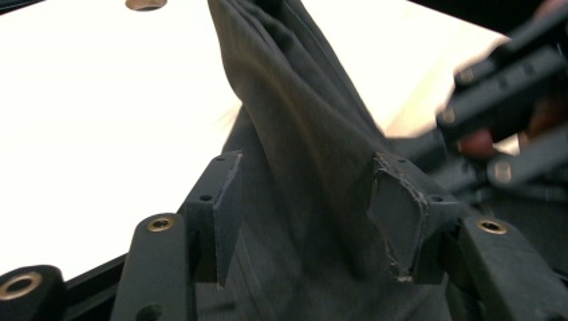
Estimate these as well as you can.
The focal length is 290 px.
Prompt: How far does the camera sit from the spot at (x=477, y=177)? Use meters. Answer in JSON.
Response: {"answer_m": 0.12}

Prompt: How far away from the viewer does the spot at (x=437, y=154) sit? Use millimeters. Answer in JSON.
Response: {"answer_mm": 132}

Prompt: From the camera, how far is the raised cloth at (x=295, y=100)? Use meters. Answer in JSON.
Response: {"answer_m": 0.13}

